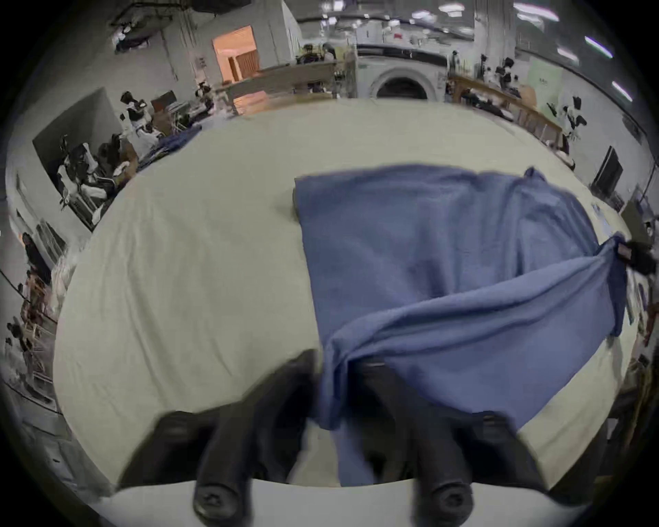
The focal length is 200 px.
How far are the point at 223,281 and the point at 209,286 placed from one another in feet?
0.058

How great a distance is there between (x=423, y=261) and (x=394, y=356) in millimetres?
98

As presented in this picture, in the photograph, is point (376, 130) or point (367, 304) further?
point (376, 130)

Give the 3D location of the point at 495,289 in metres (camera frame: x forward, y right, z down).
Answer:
(0.152, 0.169, 0.026)

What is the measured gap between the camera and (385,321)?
149 mm

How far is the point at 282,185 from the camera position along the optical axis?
264 mm

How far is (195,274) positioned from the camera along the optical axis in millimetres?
191

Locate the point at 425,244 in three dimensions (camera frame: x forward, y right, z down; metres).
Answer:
(0.195, 0.102, -0.021)

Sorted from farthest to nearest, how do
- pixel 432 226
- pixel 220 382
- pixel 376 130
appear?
pixel 376 130, pixel 432 226, pixel 220 382

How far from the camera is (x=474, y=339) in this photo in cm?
14.4

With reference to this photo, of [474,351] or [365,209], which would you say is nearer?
[474,351]

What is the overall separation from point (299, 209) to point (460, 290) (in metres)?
0.193

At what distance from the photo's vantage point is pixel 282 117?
1.610ft

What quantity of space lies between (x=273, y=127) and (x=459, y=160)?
460 mm

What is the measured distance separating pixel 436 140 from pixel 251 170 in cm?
39.0

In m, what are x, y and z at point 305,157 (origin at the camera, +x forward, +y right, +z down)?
(0.305, -0.041, -0.185)

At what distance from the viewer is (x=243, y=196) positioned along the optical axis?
0.260 meters

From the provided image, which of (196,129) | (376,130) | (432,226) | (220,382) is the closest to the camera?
(220,382)

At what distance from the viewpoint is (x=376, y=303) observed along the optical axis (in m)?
0.170

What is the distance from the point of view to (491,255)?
18.4cm

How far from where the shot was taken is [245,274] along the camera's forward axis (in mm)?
188

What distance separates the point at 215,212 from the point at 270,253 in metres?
0.130

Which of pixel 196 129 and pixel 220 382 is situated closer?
pixel 220 382
